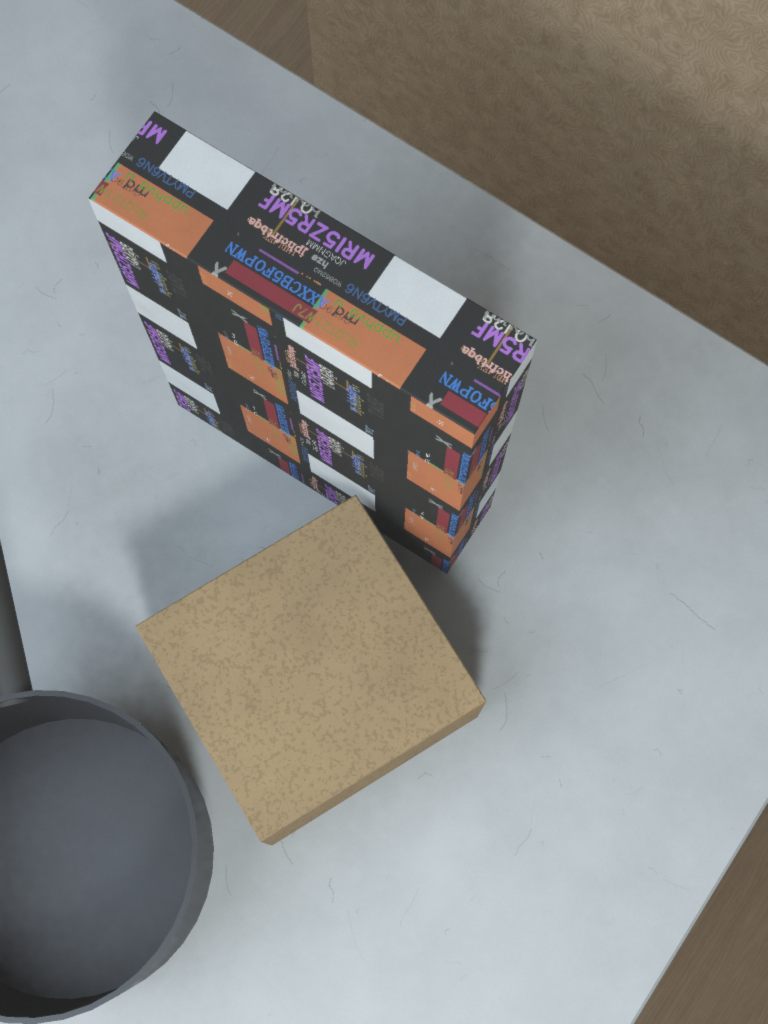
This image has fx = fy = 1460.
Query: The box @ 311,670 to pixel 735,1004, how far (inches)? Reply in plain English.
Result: About 38.6 inches apart.
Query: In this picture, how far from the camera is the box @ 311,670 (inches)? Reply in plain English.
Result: It's roughly 31.4 inches from the lens.
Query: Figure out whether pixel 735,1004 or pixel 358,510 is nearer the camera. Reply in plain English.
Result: It looks like pixel 358,510 is nearer.
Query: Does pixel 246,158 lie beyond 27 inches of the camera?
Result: yes
